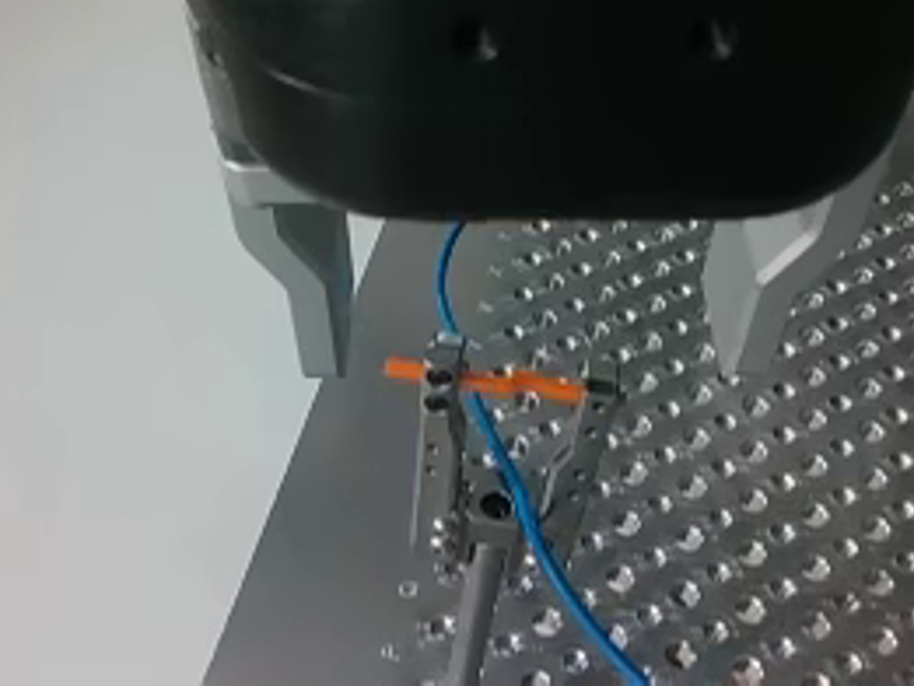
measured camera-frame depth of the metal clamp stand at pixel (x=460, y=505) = 20.6 cm
